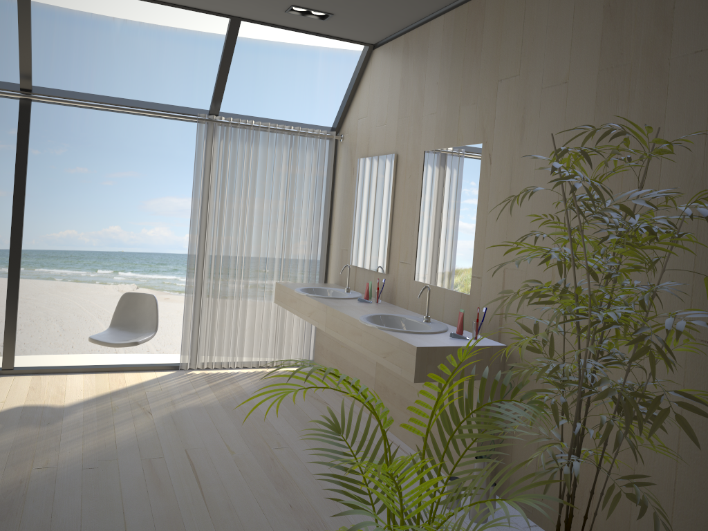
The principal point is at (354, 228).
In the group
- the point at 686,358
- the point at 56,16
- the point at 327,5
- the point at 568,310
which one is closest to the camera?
the point at 568,310

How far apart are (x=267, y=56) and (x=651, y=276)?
13881mm

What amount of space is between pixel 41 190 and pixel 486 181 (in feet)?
42.3

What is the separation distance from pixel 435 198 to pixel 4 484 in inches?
109

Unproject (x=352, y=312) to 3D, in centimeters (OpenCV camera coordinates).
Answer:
(-1, 53, 386)

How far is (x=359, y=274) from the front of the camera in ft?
16.0

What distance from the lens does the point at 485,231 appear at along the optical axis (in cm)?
339

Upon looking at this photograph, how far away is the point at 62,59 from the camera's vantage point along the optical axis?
1377cm

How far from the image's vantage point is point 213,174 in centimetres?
500

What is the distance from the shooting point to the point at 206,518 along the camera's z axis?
2694 mm

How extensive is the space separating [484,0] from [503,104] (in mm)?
691

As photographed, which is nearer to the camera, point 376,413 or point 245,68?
point 376,413

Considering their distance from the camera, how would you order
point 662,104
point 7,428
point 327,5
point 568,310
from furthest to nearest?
point 327,5 → point 7,428 → point 662,104 → point 568,310

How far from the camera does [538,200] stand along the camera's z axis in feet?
9.86

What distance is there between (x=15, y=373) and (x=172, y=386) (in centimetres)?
117

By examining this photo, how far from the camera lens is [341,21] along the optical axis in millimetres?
4353

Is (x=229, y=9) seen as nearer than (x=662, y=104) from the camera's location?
No

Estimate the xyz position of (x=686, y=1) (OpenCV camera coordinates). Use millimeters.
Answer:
(1258, -858, 2314)

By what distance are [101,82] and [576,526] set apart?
14.1m

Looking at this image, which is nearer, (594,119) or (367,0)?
(594,119)

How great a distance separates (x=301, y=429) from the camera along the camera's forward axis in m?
3.90

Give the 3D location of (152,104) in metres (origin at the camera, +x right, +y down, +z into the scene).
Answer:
(-1.61, -0.99, 4.89)

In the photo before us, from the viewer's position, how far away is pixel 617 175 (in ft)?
8.42
